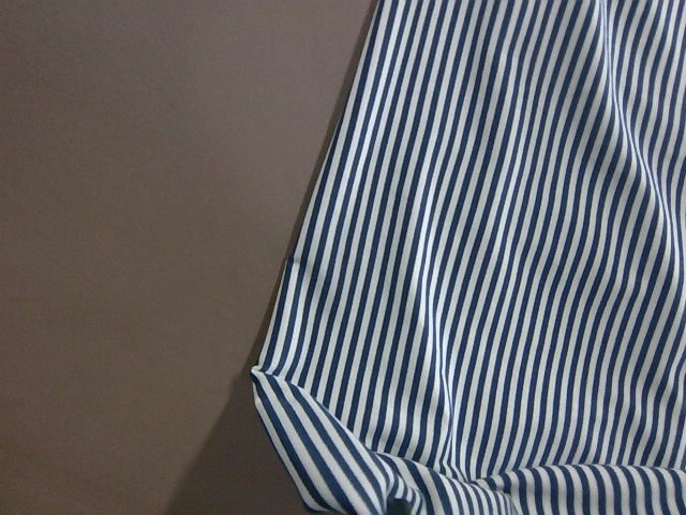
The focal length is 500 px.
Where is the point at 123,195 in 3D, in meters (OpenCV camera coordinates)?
(-0.097, -0.028, 0.220)

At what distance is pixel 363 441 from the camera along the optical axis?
22.7 cm

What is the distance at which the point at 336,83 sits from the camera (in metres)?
0.231

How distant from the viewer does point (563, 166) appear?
251 mm

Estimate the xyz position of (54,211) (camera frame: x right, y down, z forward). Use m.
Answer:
(-0.126, -0.021, 0.216)

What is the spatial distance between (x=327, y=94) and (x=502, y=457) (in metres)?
0.193

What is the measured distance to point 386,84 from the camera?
0.770 ft

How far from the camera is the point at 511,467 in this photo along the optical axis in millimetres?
244

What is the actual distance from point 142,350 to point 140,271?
1.36 inches

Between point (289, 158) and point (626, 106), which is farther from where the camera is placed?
point (626, 106)

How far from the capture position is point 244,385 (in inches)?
8.84

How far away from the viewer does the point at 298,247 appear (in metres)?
0.228

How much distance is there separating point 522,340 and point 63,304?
214mm

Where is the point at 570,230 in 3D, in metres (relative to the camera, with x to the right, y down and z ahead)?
(0.114, -0.015, 0.250)

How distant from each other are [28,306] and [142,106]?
0.327 feet

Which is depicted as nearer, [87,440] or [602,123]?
[87,440]

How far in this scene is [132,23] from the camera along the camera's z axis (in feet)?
0.724

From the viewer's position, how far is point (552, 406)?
24.8 centimetres

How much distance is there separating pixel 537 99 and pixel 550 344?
0.123 metres

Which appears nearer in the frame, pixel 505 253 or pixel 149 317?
pixel 149 317

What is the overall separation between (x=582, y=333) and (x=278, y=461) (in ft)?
0.534
